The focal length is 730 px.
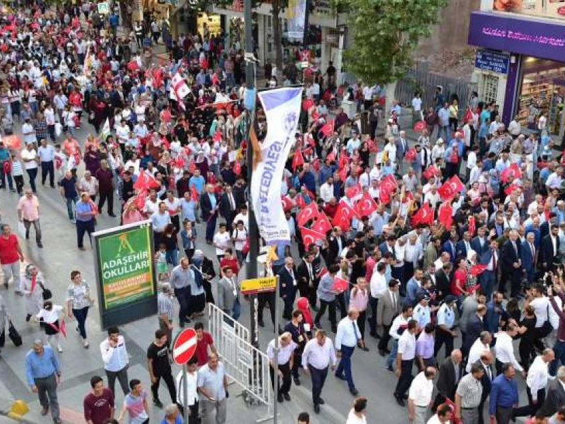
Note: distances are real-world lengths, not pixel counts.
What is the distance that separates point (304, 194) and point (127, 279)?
4.88m

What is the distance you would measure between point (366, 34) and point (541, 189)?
8.53m

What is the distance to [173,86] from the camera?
20.1 m

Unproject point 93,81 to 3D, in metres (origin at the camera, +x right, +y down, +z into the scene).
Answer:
(-7.06, -4.89, 27.66)

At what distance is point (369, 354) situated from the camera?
493 inches

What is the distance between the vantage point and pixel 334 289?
40.8 feet

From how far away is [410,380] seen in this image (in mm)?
11063

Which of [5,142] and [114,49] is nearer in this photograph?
[5,142]

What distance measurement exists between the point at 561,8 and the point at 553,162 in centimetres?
782

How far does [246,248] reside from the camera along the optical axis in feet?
48.2

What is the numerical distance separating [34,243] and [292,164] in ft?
22.1

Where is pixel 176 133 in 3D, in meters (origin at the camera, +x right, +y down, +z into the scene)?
(-3.08, -2.28, 21.50)

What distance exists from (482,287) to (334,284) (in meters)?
3.06

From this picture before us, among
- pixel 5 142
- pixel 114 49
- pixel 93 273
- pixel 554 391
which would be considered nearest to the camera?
pixel 554 391

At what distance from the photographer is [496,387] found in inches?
384

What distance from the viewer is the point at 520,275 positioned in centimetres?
1397

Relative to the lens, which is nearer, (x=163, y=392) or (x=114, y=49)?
(x=163, y=392)

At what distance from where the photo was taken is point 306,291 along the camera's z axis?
13.3 meters

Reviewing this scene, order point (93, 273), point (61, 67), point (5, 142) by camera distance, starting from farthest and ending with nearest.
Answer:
1. point (61, 67)
2. point (5, 142)
3. point (93, 273)

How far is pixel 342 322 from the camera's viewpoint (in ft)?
36.1

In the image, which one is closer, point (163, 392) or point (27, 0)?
point (163, 392)

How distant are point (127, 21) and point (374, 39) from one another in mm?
19129

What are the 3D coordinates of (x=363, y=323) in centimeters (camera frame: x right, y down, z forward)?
(143, 196, 1275)
